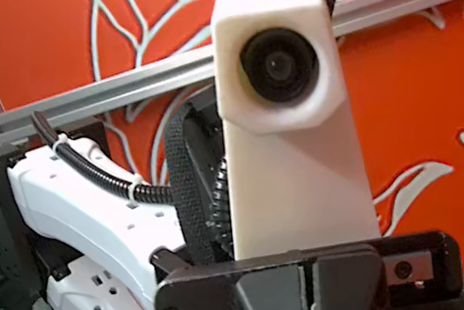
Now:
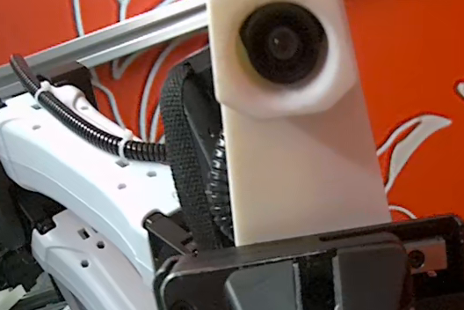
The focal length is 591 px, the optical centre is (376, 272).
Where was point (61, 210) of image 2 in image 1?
[76, 256]
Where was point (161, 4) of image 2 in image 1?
[175, 53]
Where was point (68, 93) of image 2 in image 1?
[84, 145]
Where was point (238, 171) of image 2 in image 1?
moved
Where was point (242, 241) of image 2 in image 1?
moved
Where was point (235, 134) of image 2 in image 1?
moved
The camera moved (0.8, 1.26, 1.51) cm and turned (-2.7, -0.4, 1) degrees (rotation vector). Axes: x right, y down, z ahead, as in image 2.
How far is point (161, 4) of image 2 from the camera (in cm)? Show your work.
In image 1: (175, 53)
Lens distortion: small, but non-square pixels can throw off triangulation
Depth by eye ≈ 65.4 cm
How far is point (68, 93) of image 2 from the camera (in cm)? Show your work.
In image 1: (84, 145)
Lens distortion: small, but non-square pixels can throw off triangulation
Depth by eye ≈ 45.1 cm
